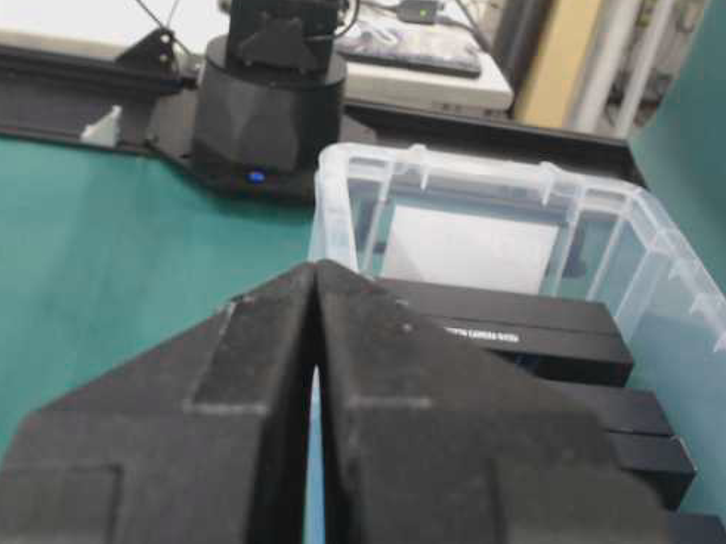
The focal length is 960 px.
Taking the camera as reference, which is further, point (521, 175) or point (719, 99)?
point (719, 99)

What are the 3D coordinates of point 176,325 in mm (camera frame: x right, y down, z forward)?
(-121, 35, 622)

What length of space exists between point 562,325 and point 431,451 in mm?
417

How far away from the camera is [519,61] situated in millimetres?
1858

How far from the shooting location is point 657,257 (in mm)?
499

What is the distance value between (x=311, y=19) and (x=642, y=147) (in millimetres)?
378

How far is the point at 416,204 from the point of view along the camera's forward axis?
20.95 inches

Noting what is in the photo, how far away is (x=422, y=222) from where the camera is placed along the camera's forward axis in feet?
1.76

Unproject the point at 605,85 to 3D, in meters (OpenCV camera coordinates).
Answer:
(0.657, -0.507, 2.629)

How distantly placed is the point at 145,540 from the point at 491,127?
89.8 centimetres

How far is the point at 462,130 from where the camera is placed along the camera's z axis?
3.106 ft

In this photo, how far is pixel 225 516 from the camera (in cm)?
7.9

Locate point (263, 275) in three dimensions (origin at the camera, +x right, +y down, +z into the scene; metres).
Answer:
(-0.072, 0.003, 0.693)

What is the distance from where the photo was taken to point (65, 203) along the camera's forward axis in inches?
28.55

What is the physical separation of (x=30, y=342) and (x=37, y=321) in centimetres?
2.1

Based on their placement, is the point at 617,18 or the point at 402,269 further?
the point at 617,18

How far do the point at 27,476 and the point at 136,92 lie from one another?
2.825 ft

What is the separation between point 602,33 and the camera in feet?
8.40

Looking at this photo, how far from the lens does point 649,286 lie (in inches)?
19.84

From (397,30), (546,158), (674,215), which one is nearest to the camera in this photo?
(674,215)

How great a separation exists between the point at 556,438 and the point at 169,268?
61.2 centimetres

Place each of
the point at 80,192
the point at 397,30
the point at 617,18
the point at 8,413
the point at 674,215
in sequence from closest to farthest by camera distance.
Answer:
1. the point at 8,413
2. the point at 80,192
3. the point at 674,215
4. the point at 397,30
5. the point at 617,18
